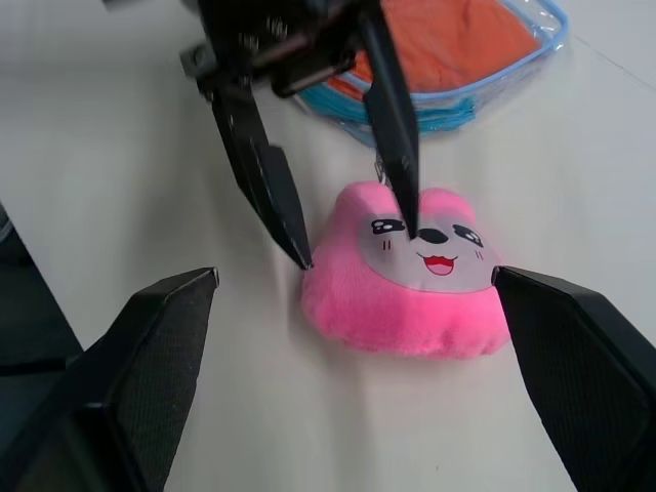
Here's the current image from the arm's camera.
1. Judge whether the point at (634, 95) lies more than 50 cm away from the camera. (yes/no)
No.
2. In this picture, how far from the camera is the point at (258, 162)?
Depth: 14.6 cm.
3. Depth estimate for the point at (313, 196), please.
That's 23.7 cm.
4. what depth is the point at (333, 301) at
16.5 cm or so.
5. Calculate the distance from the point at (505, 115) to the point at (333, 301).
roughly 19.2 cm
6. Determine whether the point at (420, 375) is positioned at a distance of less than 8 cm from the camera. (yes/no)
No.
